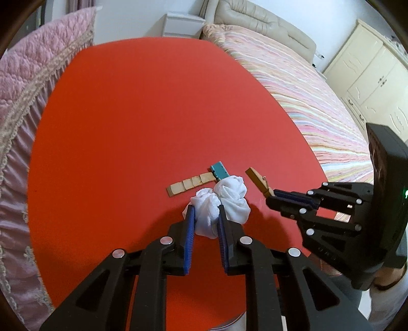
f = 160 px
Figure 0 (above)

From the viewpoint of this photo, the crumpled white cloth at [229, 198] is 13.0 centimetres away.
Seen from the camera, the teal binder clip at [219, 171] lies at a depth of 19.2 centimetres.
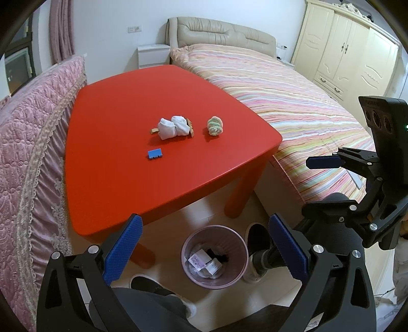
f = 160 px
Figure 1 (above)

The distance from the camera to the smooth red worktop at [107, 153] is 27.5 centimetres.
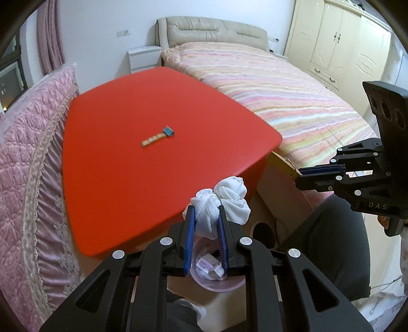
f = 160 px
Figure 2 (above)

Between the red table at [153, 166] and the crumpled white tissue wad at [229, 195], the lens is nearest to the crumpled white tissue wad.
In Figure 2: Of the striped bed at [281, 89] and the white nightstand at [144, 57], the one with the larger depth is the white nightstand.
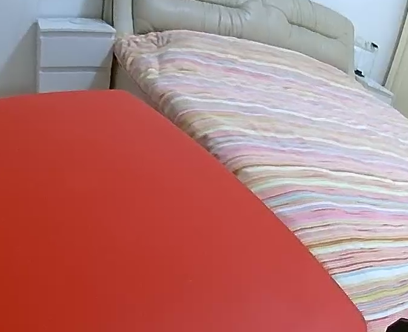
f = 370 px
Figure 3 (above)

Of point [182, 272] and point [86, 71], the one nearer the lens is point [182, 272].
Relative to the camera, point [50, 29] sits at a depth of 153.0 centimetres.
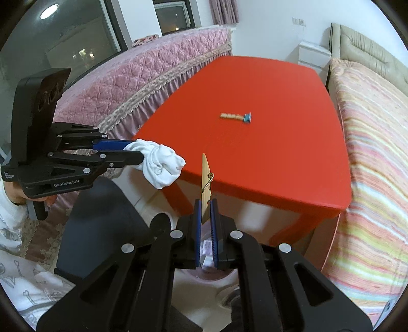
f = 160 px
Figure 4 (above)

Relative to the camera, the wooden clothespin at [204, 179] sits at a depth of 12.5 centimetres.
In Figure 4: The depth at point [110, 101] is 38.2 centimetres.
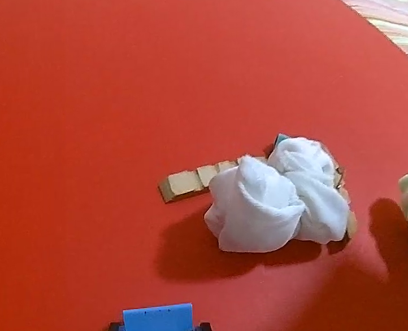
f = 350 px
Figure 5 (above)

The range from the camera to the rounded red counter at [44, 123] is 18.6 centimetres.
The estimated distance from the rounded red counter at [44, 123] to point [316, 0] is 33.2 centimetres.
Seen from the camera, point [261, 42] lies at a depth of 26.8 centimetres.
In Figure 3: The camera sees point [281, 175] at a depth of 80.9 centimetres.
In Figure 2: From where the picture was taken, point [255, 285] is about 4.9 centimetres away.
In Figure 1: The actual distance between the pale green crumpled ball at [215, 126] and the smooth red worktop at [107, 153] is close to 23.7 centimetres.
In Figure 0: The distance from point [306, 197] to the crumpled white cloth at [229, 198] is 9.0 centimetres.
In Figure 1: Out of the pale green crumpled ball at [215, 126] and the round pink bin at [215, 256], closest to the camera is the pale green crumpled ball.
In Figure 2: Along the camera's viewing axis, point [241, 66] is 98.1 centimetres out.
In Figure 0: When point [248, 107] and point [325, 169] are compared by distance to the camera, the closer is point [248, 107].
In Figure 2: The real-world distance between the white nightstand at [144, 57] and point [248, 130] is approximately 156.2 centimetres.
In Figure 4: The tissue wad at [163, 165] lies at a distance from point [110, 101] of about 37.4 centimetres.
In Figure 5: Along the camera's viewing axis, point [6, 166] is 16.4 centimetres out.
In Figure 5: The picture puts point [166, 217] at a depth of 15.6 centimetres.
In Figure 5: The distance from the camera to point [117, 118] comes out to 19.3 centimetres.
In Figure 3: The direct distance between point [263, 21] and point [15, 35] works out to 133.1 centimetres.
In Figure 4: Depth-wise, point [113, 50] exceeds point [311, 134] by 54.8 centimetres.
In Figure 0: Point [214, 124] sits 23.7 centimetres from the camera.
